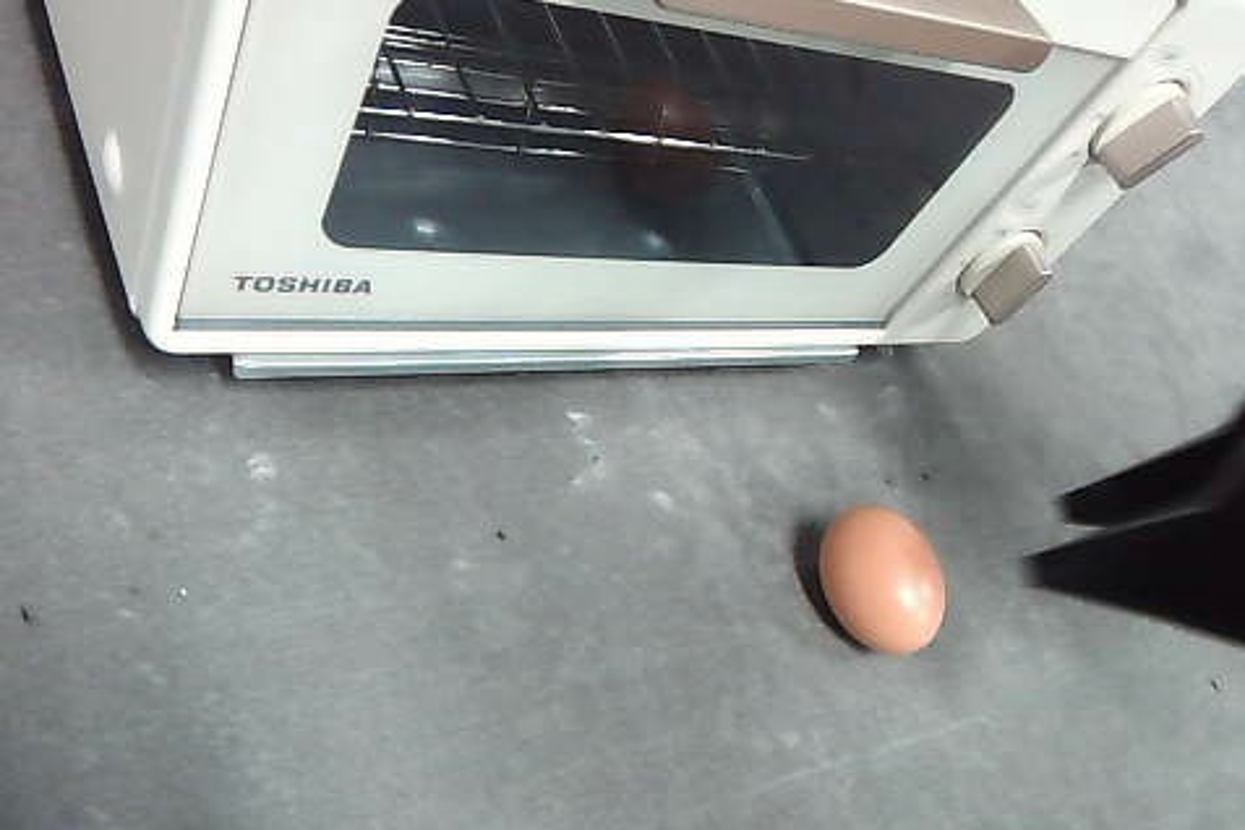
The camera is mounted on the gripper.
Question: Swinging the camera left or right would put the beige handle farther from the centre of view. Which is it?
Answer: left

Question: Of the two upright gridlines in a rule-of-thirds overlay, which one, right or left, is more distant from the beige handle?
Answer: left

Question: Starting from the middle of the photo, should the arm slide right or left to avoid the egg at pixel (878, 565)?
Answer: left

